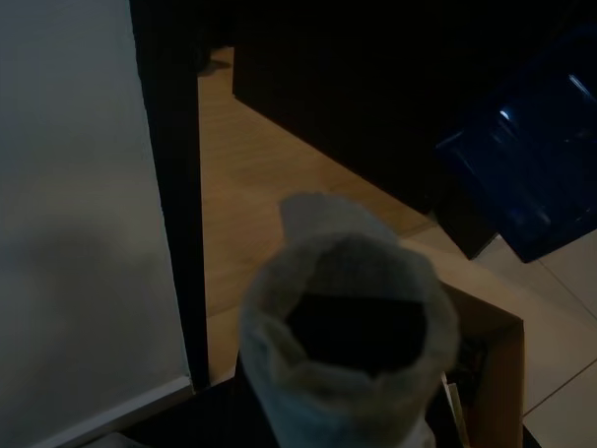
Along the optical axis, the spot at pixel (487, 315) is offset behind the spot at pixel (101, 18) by 56.7 centimeters.
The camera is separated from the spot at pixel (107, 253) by 34.3 centimeters.
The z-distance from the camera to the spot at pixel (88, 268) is 34.3 centimeters.
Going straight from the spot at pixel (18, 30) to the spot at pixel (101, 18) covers 3.8 centimeters.
